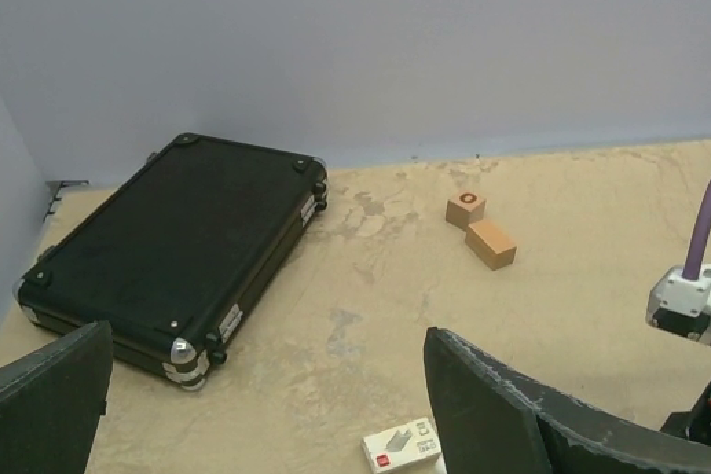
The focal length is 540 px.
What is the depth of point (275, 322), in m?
0.522
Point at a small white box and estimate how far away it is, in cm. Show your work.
Position in the image: (406, 444)
Opposite edges: (395, 427), (408, 464)
Span in the image = √((408 − 395)² + (464 − 427)²) = 39 px
Actual span ≈ 2.9 cm
Depth = focal length × actual span / span in the image = 540 × 2.9 / 39 = 40.2 cm
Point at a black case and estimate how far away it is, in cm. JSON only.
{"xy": [176, 257], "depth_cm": 51.0}
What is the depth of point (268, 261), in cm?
52.8
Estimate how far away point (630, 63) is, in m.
0.642
